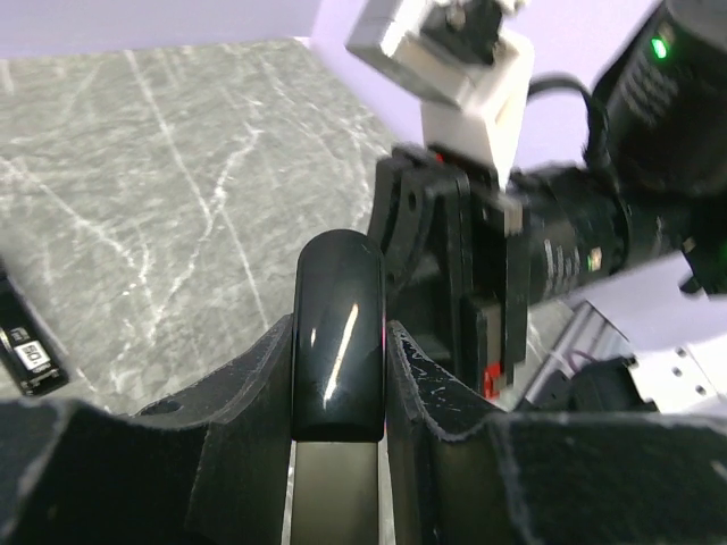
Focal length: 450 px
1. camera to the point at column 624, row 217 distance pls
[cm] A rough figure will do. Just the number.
18
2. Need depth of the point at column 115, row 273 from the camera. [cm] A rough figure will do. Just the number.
43
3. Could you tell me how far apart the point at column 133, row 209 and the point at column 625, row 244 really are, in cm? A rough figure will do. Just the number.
47
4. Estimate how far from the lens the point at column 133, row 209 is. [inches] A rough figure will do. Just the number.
19
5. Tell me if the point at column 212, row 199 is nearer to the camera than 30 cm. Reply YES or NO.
NO.
